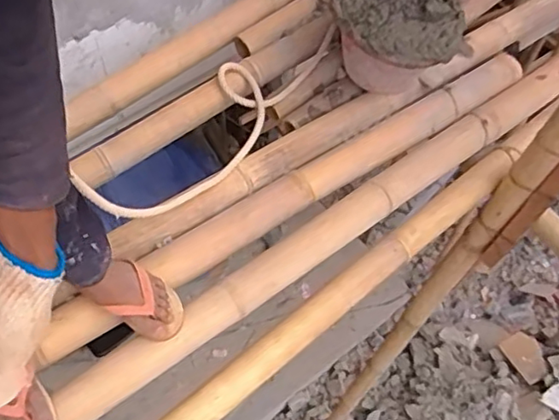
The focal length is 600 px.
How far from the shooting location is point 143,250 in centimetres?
101.8

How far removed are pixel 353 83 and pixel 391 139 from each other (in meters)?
0.145

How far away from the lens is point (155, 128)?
1.155 m

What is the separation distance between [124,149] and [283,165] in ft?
1.005

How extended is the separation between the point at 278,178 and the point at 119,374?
45.9cm

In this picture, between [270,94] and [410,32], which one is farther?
[270,94]

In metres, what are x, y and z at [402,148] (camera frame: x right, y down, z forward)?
(0.241, -0.122, 1.218)

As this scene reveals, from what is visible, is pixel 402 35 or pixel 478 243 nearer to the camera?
pixel 402 35

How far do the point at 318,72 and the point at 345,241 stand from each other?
386 mm

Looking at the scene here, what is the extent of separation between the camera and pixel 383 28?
3.585 feet

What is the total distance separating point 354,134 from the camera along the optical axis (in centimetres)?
121.5

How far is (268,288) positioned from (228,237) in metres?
0.125

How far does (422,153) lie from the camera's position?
122.5cm

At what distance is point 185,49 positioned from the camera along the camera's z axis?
1273 mm

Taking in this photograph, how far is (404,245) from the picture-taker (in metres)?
1.105

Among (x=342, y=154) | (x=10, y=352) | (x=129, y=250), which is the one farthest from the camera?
(x=342, y=154)

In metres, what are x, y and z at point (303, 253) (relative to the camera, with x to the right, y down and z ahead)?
(0.040, 0.077, 1.063)

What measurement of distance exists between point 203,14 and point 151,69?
13.28 inches

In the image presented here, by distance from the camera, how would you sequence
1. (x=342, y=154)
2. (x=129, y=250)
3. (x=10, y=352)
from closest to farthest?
(x=10, y=352), (x=129, y=250), (x=342, y=154)

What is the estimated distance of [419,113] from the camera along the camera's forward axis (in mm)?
1247

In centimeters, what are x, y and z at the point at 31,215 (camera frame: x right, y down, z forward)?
(-18.1, 0.4, 42.4)

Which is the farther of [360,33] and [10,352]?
[360,33]

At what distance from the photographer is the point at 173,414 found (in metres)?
0.908
